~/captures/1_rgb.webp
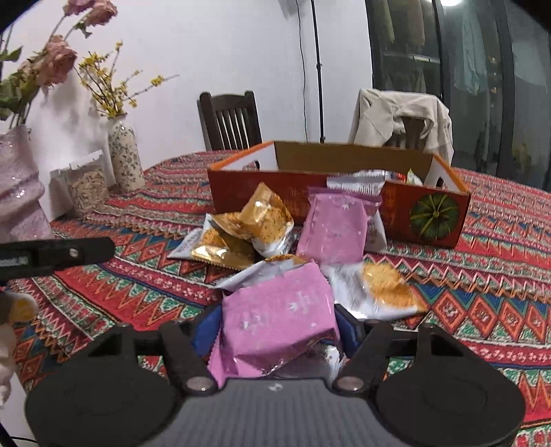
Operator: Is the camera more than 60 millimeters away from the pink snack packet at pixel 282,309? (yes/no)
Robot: yes
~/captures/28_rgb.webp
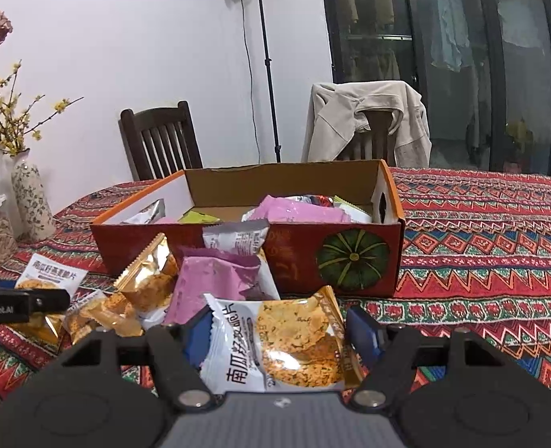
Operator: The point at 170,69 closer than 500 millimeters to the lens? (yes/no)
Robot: no
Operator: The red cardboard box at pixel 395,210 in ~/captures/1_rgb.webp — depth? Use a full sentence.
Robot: The red cardboard box at pixel 395,210 in ~/captures/1_rgb.webp is at a depth of 253 millimeters.
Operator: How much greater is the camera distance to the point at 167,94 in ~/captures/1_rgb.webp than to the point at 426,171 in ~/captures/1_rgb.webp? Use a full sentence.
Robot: With the point at 426,171 in ~/captures/1_rgb.webp set to zero depth, the point at 167,94 in ~/captures/1_rgb.webp sits at 288 millimeters.
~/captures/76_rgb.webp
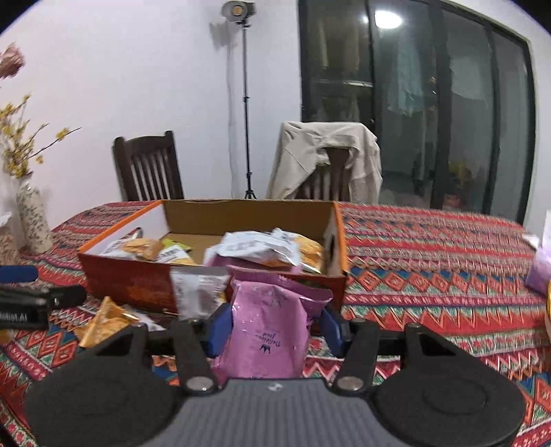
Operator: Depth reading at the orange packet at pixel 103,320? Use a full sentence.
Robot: In this image, the depth of the orange packet at pixel 103,320 is roughly 188 millimeters.
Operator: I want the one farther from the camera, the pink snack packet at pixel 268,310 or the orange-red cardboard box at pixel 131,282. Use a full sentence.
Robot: Of the pink snack packet at pixel 268,310 and the orange-red cardboard box at pixel 131,282, the one sitting further away is the orange-red cardboard box.
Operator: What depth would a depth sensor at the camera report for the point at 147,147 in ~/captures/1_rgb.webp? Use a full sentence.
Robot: The distance between the lens and the point at 147,147 in ~/captures/1_rgb.webp is 683 millimeters.
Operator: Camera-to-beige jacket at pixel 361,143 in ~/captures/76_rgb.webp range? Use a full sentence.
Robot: The range from the camera to the beige jacket at pixel 361,143 in ~/captures/76_rgb.webp is 1110 millimeters.
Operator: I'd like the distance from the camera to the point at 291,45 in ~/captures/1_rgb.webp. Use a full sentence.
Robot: The distance from the camera to the point at 291,45 in ~/captures/1_rgb.webp is 1343 millimeters.
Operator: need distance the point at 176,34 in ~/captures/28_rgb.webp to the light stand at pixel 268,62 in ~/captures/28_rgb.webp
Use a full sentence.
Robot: Measured point to point, the point at 176,34 in ~/captures/28_rgb.webp and the light stand at pixel 268,62 in ~/captures/28_rgb.webp are 685 millimeters apart.
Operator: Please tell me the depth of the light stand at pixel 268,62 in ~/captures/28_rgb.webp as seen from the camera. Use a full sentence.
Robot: Looking through the camera, the light stand at pixel 268,62 in ~/captures/28_rgb.webp is about 1630 millimeters away.
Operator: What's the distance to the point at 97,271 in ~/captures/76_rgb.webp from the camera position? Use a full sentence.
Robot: Measured from the camera, the point at 97,271 in ~/captures/76_rgb.webp is 259 millimeters away.
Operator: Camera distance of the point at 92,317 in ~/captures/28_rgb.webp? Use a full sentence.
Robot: From the lens, the point at 92,317 in ~/captures/28_rgb.webp is about 223 millimeters away.
